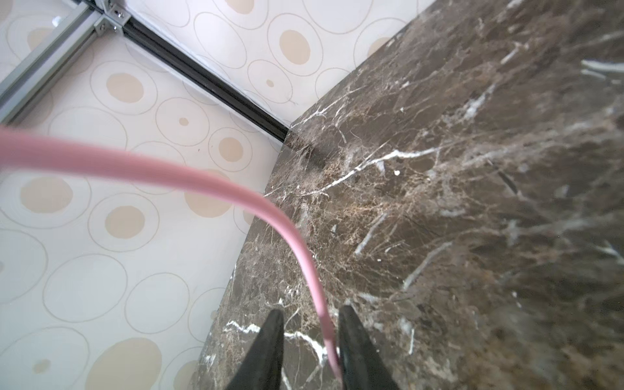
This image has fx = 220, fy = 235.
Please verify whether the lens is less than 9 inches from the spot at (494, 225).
Yep.
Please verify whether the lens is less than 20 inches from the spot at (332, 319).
Yep.
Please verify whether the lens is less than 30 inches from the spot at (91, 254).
Yep.
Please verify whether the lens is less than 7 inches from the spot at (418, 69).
Nope.
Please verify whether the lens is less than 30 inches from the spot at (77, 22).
Yep.
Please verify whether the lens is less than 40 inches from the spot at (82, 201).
Yep.
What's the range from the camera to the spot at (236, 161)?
The depth is 21.4 inches.
